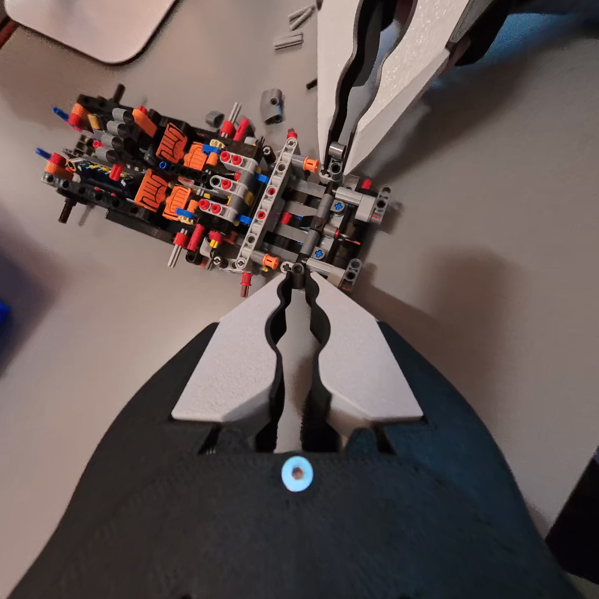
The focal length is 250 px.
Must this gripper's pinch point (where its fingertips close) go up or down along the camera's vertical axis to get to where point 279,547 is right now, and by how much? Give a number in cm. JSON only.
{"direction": "down", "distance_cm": 5.5}

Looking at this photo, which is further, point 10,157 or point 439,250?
point 10,157

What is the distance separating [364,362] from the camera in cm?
7.8

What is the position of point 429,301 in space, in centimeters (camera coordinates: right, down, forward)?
(9.0, 0.1, 17.3)

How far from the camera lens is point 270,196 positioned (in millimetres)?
154

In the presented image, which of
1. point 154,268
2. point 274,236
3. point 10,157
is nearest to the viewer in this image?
point 274,236

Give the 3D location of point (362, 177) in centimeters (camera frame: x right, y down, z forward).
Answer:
(4.8, -9.2, 18.9)

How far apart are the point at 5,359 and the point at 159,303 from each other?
0.134 m

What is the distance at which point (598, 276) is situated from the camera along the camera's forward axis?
16.4 centimetres

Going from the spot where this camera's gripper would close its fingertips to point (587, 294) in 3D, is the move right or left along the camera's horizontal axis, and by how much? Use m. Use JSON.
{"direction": "right", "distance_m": 0.187}

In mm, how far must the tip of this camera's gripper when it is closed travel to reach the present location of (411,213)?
99

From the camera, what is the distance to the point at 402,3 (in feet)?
0.460

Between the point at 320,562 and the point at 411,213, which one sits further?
the point at 411,213

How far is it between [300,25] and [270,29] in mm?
25

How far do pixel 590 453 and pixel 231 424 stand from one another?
0.221m

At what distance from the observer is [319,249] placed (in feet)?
0.515

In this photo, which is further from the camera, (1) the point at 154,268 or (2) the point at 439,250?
(1) the point at 154,268

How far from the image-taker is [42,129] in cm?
22.5

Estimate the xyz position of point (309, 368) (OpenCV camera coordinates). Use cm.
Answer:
(0.7, 4.8, 17.5)

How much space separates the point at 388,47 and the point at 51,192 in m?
0.301

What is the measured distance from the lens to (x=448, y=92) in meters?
0.191

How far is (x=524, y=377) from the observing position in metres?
0.161

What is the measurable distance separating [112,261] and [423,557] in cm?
24.5

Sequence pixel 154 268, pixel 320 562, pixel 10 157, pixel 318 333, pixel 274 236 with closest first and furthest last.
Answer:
1. pixel 320 562
2. pixel 318 333
3. pixel 274 236
4. pixel 154 268
5. pixel 10 157

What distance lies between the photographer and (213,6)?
0.735 feet

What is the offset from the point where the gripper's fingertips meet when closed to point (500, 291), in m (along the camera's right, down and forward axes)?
(0.135, 0.010, 0.017)

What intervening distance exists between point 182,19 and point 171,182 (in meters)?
0.180
